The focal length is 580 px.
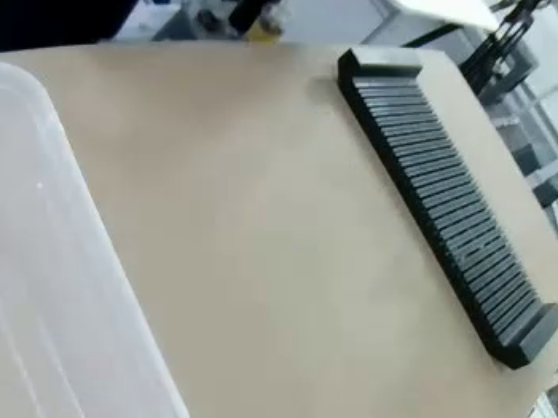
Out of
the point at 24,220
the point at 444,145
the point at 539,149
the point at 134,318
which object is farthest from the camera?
the point at 539,149

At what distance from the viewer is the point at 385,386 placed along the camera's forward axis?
555mm

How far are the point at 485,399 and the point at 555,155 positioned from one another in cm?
342.3

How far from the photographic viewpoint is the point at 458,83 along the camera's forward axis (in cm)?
105.0

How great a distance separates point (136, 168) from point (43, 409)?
0.230 m

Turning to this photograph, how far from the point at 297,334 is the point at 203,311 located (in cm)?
9.8

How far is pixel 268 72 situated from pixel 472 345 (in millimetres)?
425

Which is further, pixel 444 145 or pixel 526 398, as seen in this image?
pixel 444 145

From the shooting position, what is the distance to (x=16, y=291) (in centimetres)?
38.4

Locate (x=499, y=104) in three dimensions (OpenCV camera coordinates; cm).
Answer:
(142.8, -71.7, 358.0)

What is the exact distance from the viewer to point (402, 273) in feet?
2.182

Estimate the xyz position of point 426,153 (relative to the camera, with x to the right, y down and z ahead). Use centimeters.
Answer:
(20.8, -8.1, 80.3)

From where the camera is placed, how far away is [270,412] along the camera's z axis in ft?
1.513

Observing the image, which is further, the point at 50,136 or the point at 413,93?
the point at 413,93

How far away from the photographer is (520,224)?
3.051 ft

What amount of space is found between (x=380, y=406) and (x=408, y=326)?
11.7 cm

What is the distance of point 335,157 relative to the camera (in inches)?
27.53

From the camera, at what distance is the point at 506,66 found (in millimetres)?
3227

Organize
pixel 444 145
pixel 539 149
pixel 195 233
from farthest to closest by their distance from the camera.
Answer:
1. pixel 539 149
2. pixel 444 145
3. pixel 195 233

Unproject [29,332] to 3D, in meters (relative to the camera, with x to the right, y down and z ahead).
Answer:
(-0.177, 0.081, 0.375)

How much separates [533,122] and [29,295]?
12.561 ft

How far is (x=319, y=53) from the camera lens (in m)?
0.801

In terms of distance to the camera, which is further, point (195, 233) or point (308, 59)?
point (308, 59)
